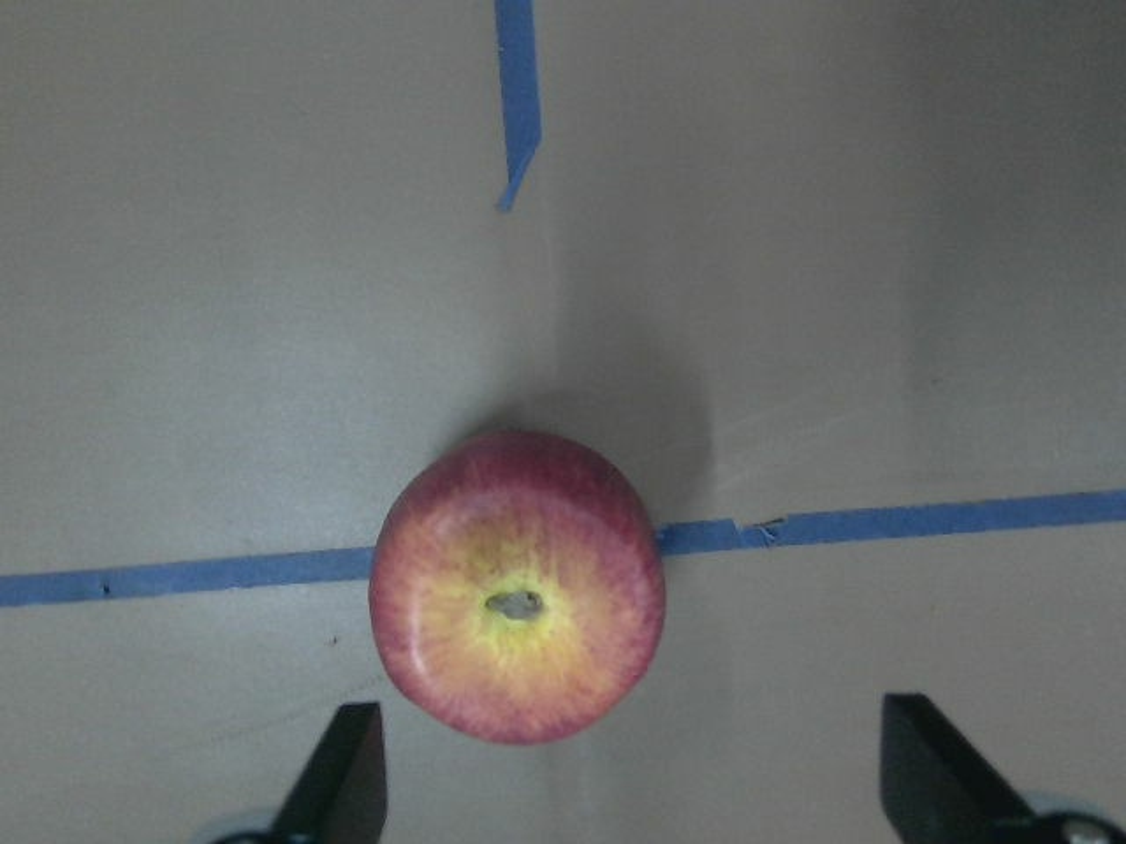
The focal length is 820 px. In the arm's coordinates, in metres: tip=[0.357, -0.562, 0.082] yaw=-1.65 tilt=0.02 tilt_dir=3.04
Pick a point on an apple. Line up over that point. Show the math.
Apple: pixel (519, 588)
Going straight down, the gripper lands at: (619, 663)
Error right in the image: about -0.022 m
Error up in the image: about 0.018 m
Image right, in the arm's axes = (cos(yaw), sin(yaw)) = (cos(-1.65), sin(-1.65)) = (-0.079, -0.997)
Image up, in the arm's axes = (-sin(yaw), cos(yaw)) = (0.997, -0.079)
Move = error right * image right + error up * image up = -0.022 * (-0.079, -0.997) + 0.018 * (0.997, -0.079) = (0.020, 0.021) m
Goal = tip + move = (0.357, -0.562) + (0.020, 0.021) = (0.377, -0.541) m
Distance to move = sqrt(0.020^2 + 0.021^2) = 0.029 m
Lined up already (within 0.02 m)? 0.029 >= 0.02, so no
